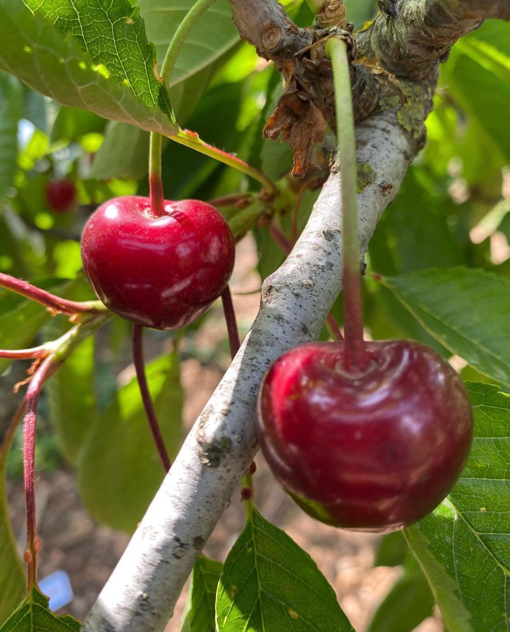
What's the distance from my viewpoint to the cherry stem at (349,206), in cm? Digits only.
9.6

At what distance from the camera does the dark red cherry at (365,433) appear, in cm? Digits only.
9.6

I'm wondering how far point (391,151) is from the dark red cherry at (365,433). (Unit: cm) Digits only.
4.7

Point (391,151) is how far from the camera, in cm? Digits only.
12.4

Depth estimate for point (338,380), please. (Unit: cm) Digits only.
9.9

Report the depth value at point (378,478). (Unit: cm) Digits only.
9.6

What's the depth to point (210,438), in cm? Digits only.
10.0

